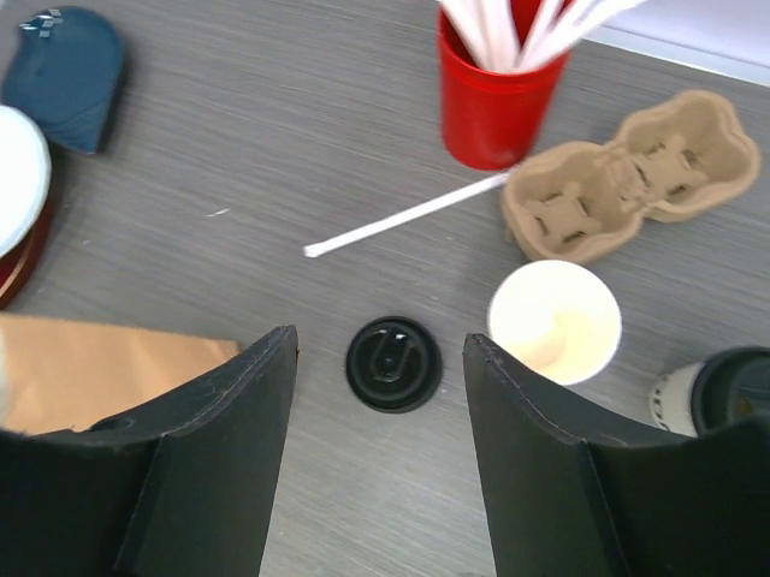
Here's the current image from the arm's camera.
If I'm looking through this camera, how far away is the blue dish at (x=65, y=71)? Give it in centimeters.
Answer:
56 centimeters.
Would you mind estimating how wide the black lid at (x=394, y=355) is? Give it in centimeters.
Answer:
9 centimeters.
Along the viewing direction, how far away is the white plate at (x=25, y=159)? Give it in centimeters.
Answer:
52 centimeters.
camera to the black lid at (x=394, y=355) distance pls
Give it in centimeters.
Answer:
42 centimeters.
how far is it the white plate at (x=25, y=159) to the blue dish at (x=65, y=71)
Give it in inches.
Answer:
5 inches.
